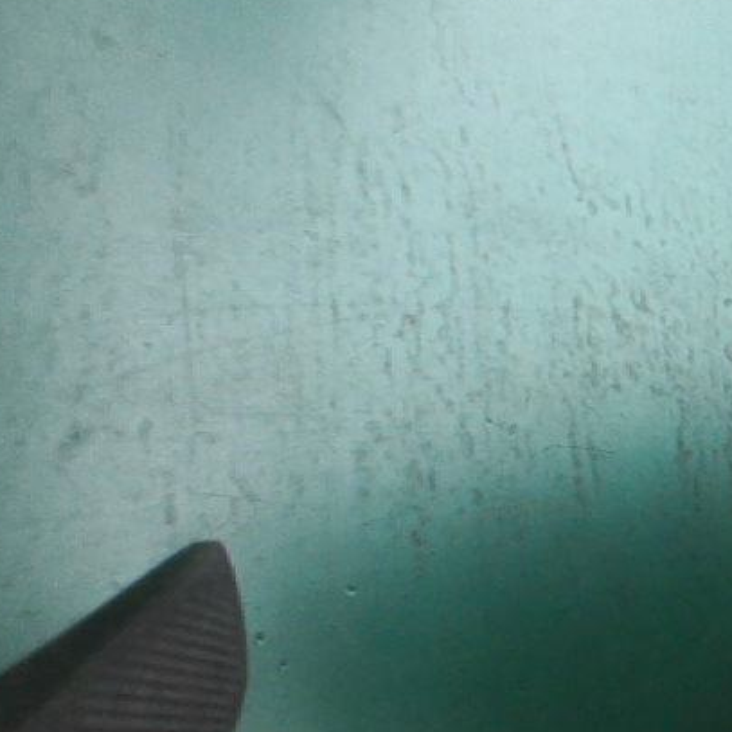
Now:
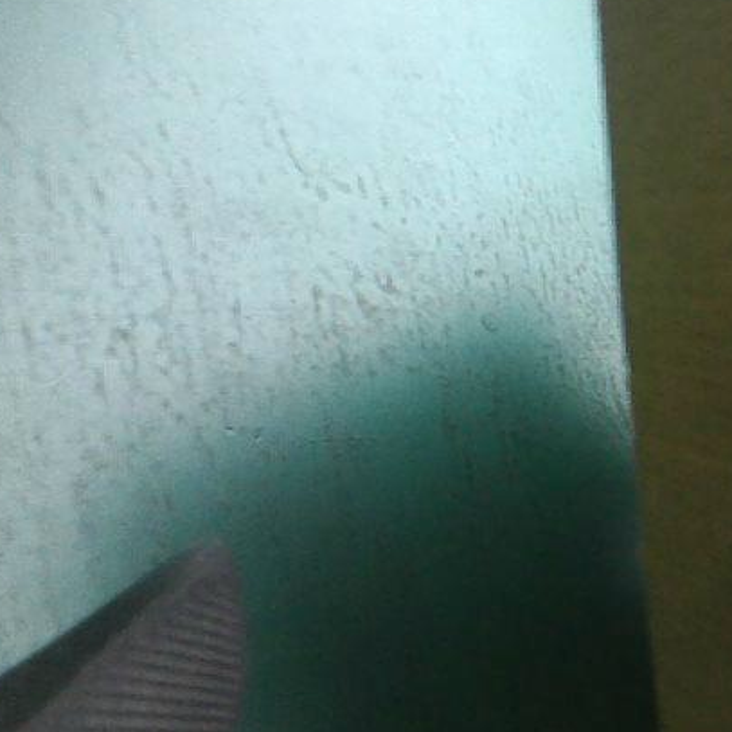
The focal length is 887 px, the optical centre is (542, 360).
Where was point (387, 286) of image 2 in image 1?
[641, 305]
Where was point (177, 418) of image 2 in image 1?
[446, 404]
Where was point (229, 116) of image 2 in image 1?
[520, 126]
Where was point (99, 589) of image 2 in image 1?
[367, 551]
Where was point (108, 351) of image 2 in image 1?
[398, 334]
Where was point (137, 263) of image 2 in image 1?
[429, 256]
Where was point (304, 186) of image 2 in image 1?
[578, 199]
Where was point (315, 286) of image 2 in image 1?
[577, 296]
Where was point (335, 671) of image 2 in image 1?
[555, 671]
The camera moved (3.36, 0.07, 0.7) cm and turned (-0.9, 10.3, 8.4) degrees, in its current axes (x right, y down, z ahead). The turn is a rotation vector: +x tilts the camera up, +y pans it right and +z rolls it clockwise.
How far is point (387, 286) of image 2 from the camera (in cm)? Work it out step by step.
In image 1: (641, 305)
Lens distortion: small
Without the rotation = (641, 305) rotated by (0.9, -10.3, -8.4) degrees = (472, 289)
Parallax in x = 472 - 387 = 85 px
Pixels from centre = 472 - 542 = -70 px
Depth = (focal length × move right - pixels from centre × move ahead) / parallax = (887 × 3.36 - (-70) × 0.7) / 85 = (2980.32 - (-49)) / 85 = 3029.32 / 85 = 35.6 cm
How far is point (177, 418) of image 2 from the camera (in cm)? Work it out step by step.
In image 1: (446, 404)
Lens distortion: small
Without the rotation = (446, 404) rotated by (0.9, -10.3, -8.4) degrees = (287, 417)
Parallax in x = 287 - 177 = 110 px
Pixels from centre = 287 - 542 = -255 px
Depth = (focal length × move right - pixels from centre × move ahead) / parallax = (887 × 3.36 - (-255) × 0.7) / 110 = (2980.32 - (-178.5)) / 110 = 3158.82 / 110 = 28.7 cm
